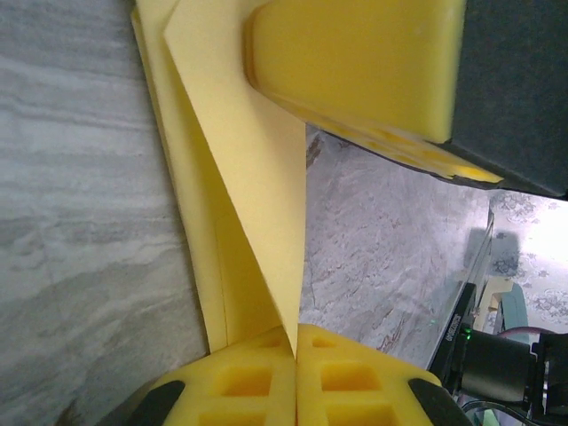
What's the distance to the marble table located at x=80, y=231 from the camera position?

The range from the camera to the marble table located at x=80, y=231 is 54 mm.

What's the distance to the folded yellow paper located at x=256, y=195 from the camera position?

The range from the camera to the folded yellow paper located at x=256, y=195 is 78 mm.

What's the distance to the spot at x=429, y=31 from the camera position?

The range from the camera to the spot at x=429, y=31 is 55 mm.

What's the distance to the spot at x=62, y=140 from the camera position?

The range from the camera to the spot at x=62, y=140 is 50 mm.

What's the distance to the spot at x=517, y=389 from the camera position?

The range from the camera to the spot at x=517, y=389 is 292 mm.

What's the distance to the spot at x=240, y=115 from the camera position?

The range from the camera to the spot at x=240, y=115 is 72 mm.

